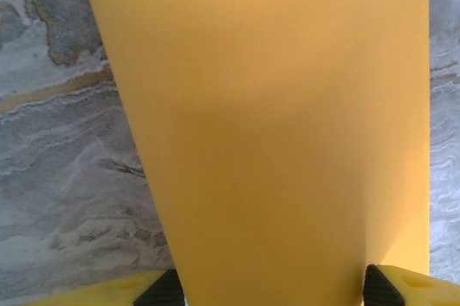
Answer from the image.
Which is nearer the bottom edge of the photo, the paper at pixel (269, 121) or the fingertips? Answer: the fingertips
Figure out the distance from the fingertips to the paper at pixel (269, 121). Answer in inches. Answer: 1.8
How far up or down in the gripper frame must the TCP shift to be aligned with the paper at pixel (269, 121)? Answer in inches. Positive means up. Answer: 1.8
